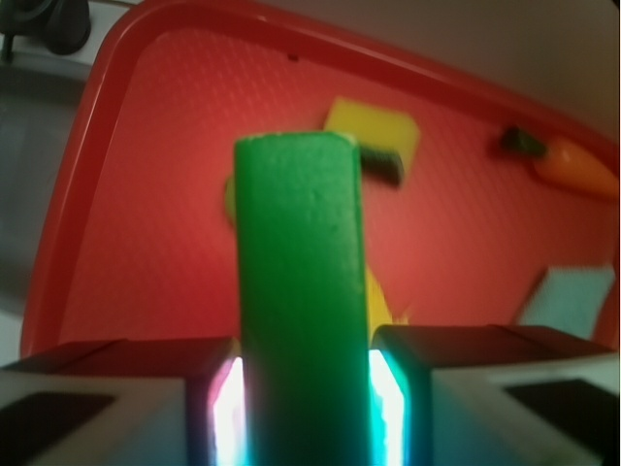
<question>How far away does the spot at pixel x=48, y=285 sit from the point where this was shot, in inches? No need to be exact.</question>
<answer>about 7 in</answer>
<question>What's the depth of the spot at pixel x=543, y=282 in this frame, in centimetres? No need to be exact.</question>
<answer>about 22 cm</answer>
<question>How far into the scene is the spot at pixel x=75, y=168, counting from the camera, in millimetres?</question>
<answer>about 186 mm</answer>
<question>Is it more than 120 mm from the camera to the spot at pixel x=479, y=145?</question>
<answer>yep</answer>
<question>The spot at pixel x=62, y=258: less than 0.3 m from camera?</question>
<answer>yep</answer>
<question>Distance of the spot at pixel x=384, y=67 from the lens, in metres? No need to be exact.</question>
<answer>about 0.20 m</answer>
